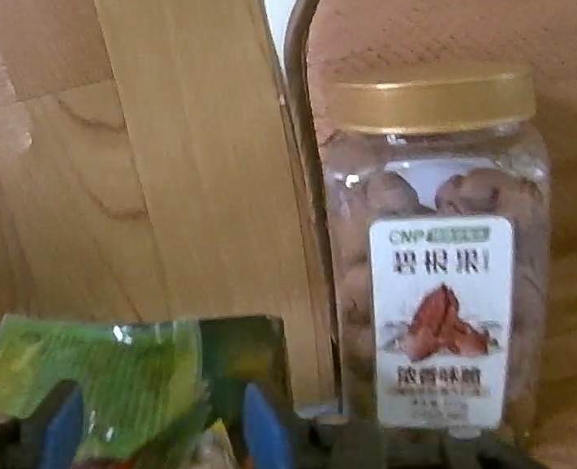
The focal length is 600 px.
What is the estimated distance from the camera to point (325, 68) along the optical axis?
305mm

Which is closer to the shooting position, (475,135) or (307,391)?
(475,135)

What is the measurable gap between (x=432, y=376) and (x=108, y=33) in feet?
0.797

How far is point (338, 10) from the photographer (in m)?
0.296

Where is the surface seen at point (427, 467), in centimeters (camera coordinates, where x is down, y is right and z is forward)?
(3.5, 2.3, 8.7)

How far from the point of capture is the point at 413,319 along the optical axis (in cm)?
23.9

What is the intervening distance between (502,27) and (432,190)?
5.04 inches

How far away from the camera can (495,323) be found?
23.1 centimetres

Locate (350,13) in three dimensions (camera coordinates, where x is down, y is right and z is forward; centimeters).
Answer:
(-11.3, 3.6, 29.5)

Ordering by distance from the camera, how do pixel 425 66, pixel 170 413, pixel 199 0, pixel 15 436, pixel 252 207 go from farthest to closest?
pixel 252 207 > pixel 199 0 > pixel 425 66 > pixel 170 413 > pixel 15 436

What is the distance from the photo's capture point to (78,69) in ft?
1.037

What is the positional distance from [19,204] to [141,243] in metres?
0.082

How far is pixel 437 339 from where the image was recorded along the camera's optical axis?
0.240 m

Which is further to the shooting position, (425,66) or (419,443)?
(425,66)

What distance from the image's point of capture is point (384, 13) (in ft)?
0.962

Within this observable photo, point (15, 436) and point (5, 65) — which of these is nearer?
point (15, 436)

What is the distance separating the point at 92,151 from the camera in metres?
0.336

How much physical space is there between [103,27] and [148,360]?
191mm

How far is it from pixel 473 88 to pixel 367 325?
4.18 inches

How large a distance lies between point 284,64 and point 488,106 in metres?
0.132

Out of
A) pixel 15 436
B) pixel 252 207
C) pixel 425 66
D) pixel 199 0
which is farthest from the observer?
pixel 252 207

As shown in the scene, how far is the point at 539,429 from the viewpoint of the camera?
0.852 ft

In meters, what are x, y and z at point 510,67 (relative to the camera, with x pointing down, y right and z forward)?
(-0.067, 0.094, 0.228)
